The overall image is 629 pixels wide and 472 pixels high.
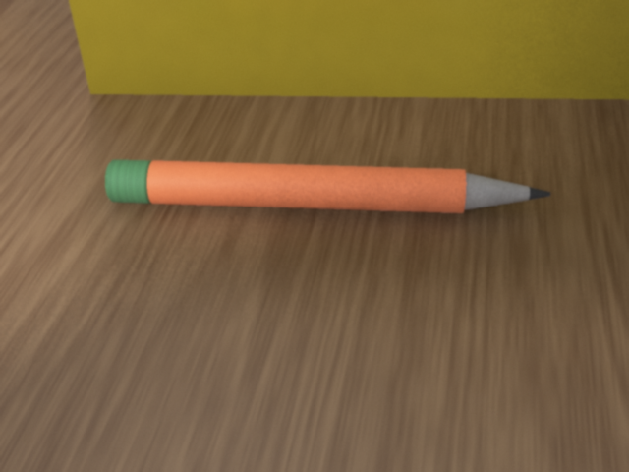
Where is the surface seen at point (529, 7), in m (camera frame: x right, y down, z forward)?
(0.078, -0.083, 0.296)

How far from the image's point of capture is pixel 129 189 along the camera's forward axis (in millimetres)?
267

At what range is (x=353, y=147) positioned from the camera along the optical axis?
298mm

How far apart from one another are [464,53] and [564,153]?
0.06 meters

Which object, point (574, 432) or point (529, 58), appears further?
point (529, 58)

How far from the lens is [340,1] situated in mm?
299

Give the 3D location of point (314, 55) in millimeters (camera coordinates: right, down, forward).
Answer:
(0, -70, 314)

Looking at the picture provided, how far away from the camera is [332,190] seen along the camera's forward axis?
26.1 centimetres

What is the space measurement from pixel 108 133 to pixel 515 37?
0.517ft

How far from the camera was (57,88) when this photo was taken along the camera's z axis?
33.5 centimetres

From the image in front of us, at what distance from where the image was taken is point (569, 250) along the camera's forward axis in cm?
25.3

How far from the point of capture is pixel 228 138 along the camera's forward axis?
0.30 meters

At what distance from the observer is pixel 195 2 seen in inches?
11.89

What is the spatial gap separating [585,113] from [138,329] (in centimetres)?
18.9

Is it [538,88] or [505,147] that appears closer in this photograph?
[505,147]

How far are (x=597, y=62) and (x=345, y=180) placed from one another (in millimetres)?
119

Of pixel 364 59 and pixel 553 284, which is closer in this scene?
pixel 553 284
